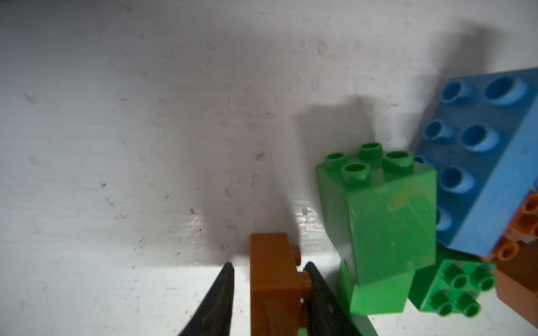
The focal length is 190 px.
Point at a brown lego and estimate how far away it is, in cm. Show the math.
Position in the image: (279, 285)
Edges: (250, 285), (311, 284)
Apparent span = sqrt((311 - 250)^2 + (285 - 284)^2) = 61 px
True span: about 2.4 cm
Depth = focal length * true span / apparent span = 190 * 2.4 / 61 = 7.5 cm
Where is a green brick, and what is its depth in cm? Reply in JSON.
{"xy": [378, 189], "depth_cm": 6.3}
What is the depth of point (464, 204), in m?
0.071
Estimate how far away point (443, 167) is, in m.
0.077
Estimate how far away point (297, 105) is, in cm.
8.3
